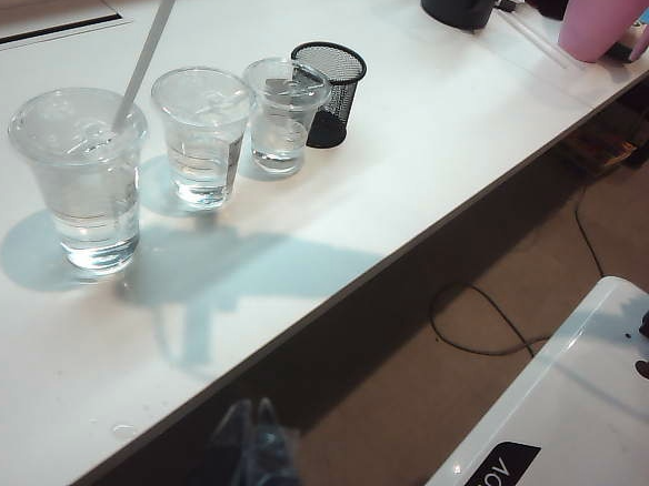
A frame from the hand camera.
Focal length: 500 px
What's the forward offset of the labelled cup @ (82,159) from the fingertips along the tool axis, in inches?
10.7 in
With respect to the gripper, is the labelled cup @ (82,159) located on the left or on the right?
Left
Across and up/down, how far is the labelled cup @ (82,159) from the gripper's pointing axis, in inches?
5.9 in left, 2.3 in down
